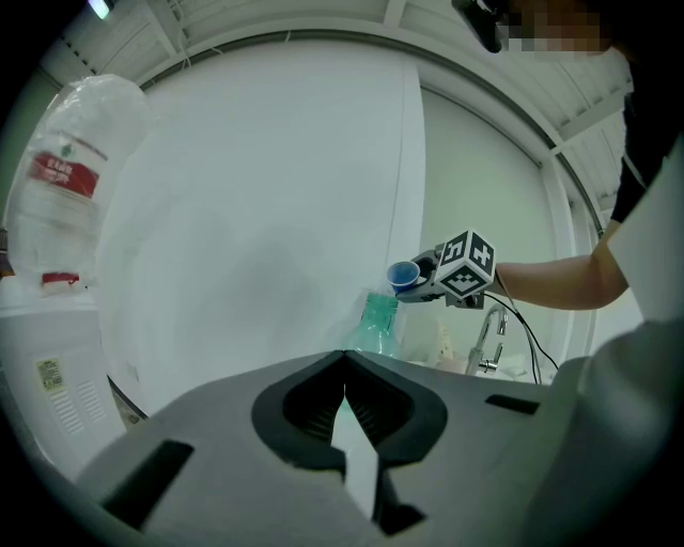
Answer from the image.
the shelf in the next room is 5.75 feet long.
[request] Which sits further from the lens, point (385, 234) or the cup at (403, 277)?
[reply] point (385, 234)
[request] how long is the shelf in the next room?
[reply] 5.75 feet
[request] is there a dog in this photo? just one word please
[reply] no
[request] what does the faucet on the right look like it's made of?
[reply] it looks like it's made of shiny metal.
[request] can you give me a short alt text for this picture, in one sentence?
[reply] a fisheye view past a black gripper shows a person's arm and a second gripper with a marker cube near a green bottle.
